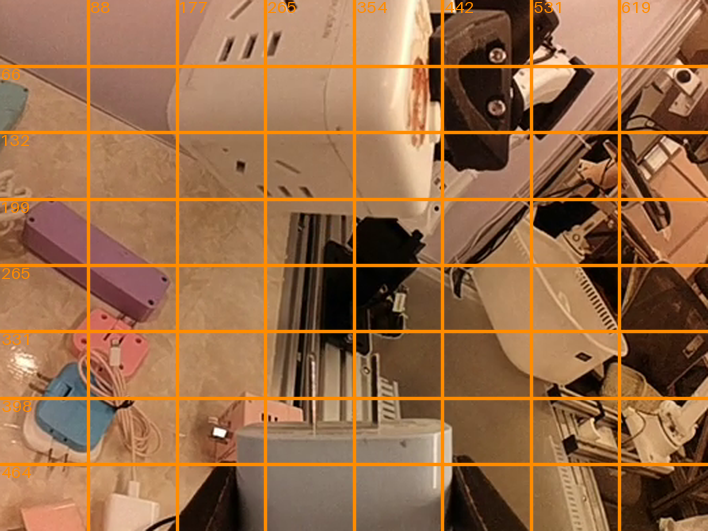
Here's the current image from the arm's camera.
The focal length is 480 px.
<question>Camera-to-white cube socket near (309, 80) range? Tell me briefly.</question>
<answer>That's 94 millimetres.</answer>
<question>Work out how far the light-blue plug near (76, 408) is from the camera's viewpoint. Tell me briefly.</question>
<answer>Depth: 313 millimetres.</answer>
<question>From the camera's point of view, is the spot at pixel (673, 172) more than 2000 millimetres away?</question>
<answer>Yes.</answer>
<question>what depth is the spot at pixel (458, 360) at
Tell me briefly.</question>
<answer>735 millimetres.</answer>
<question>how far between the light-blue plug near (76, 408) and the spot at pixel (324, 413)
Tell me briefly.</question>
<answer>I'd say 271 millimetres.</answer>
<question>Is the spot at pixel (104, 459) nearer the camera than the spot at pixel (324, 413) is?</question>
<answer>Yes.</answer>
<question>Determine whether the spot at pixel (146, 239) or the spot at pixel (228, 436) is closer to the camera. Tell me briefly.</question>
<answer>Closer: the spot at pixel (228, 436)</answer>
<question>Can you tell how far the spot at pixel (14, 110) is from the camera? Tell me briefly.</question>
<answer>Estimated at 464 millimetres.</answer>
